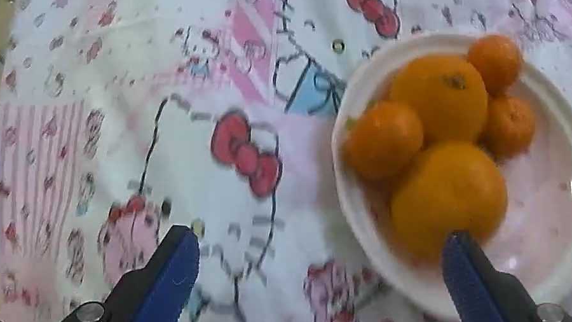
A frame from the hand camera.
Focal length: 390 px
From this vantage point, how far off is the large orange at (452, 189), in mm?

Looks like 186 mm.

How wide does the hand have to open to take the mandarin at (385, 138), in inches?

Somewhere near 1.8 in.

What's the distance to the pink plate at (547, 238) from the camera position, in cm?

22.9 cm from the camera.

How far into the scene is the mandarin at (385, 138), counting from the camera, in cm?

I'd estimate 19.6 cm.

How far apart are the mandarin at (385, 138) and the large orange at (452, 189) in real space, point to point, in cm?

About 4.3 cm, straight-line.

